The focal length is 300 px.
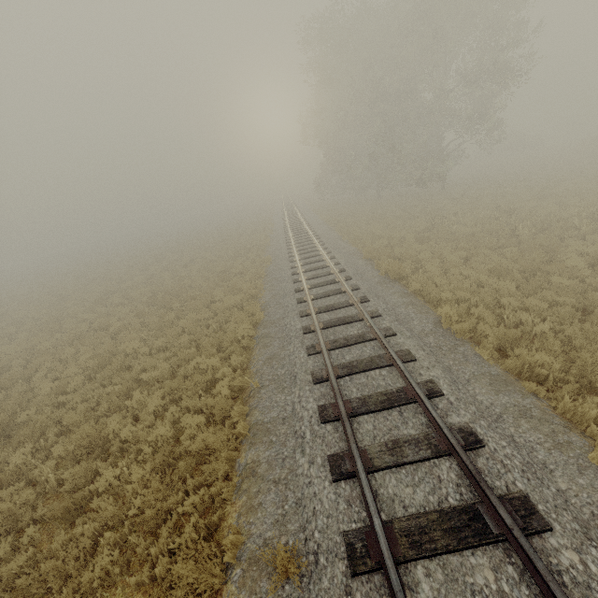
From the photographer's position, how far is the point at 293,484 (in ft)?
16.6

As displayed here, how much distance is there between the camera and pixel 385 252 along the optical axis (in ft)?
49.8

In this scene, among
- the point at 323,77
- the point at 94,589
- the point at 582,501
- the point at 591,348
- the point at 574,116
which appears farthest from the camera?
the point at 574,116

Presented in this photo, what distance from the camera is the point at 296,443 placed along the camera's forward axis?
5.80 m

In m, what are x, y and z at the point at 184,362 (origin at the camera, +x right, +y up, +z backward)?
(-3.91, -2.16, -10.23)

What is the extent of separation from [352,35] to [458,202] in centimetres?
1799

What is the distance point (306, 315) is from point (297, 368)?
2.87m

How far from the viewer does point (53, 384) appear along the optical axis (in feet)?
33.7

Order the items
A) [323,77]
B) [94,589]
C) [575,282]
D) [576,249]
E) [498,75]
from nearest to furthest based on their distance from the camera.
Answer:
1. [94,589]
2. [575,282]
3. [576,249]
4. [498,75]
5. [323,77]

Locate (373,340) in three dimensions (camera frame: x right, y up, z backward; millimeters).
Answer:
(2030, -1136, -8172)

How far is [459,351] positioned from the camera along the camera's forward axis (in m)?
7.24

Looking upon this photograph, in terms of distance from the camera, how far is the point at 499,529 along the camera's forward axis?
12.2 ft

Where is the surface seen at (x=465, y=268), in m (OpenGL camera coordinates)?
(6.79, 1.24, -12.18)

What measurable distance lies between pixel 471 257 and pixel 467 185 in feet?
67.0

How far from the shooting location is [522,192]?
843 inches

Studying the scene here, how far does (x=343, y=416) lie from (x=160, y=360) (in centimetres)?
756

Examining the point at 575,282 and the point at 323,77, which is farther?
the point at 323,77

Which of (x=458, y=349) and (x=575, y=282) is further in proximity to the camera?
(x=575, y=282)

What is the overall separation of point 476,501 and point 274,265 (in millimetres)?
15193

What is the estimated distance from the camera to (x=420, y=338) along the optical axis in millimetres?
8039

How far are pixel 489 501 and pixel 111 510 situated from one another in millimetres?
6323

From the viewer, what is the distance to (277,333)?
10.1 m

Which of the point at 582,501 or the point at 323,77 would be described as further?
the point at 323,77
